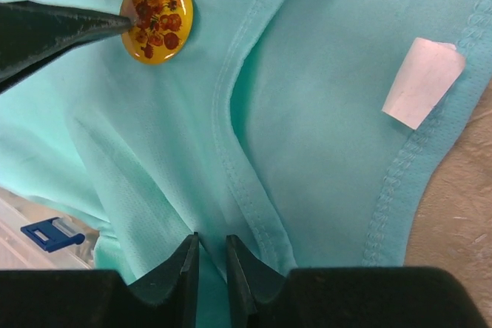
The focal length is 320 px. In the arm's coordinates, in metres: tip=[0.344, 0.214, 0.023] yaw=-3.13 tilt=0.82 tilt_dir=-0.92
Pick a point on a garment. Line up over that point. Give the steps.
Garment: pixel (311, 121)
Where the gripper would land: (217, 230)
Offset right in the picture ≈ 0.042 m
Offset up in the picture ≈ 0.051 m
Picture right, in the arm's axes = (cos(yaw), sin(yaw)) = (cos(-3.13), sin(-3.13)) = (-1.000, -0.012)
Picture up, in the arm's axes = (-sin(yaw), cos(yaw)) = (0.012, -1.000)
Move = offset right × picture right + offset up × picture up = 0.042 × (-1.000, -0.012) + 0.051 × (0.012, -1.000) = (-0.041, -0.052) m
Goal = tip + move = (0.344, 0.214) + (-0.041, -0.052) = (0.303, 0.162) m
Length of the move = √((-0.041)² + (-0.052)²) = 0.066 m
Already lined up (within 0.02 m)? 0.066 ≥ 0.02, so no
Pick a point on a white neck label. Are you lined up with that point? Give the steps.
White neck label: pixel (422, 82)
Where the gripper would land: (217, 230)
Offset right in the picture ≈ 0.079 m
Offset up in the picture ≈ 0.064 m
Picture right, in the arm's axes = (cos(yaw), sin(yaw)) = (cos(-3.13), sin(-3.13)) = (-1.000, -0.012)
Picture up, in the arm's axes = (-sin(yaw), cos(yaw)) = (0.012, -1.000)
Move = offset right × picture right + offset up × picture up = 0.079 × (-1.000, -0.012) + 0.064 × (0.012, -1.000) = (-0.078, -0.065) m
Goal = tip + move = (0.344, 0.214) + (-0.078, -0.065) = (0.266, 0.149) m
Length of the move = √((-0.078)² + (-0.065)²) = 0.102 m
Lined up (within 0.02 m)? 0.102 ≥ 0.02, so no
